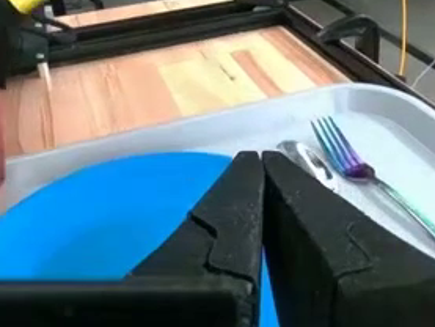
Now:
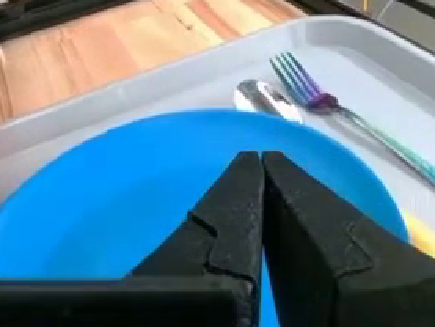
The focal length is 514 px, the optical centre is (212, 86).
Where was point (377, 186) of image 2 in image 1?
hidden
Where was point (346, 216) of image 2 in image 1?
on the gripper
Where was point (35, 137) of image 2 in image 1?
[74, 168]
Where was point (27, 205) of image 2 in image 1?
[61, 236]
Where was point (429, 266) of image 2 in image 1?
on the gripper
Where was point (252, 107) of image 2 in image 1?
hidden
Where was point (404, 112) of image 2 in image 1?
out of view
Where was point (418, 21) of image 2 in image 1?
out of view
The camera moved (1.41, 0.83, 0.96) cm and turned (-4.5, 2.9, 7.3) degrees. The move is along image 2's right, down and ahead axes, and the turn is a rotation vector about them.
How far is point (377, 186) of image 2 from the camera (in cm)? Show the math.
In image 1: hidden, so can't triangulate
Estimated depth ≈ 28.9 cm
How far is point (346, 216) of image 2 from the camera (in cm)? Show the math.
In image 1: it moves with the camera, so can't triangulate
Estimated depth ≈ 7.5 cm
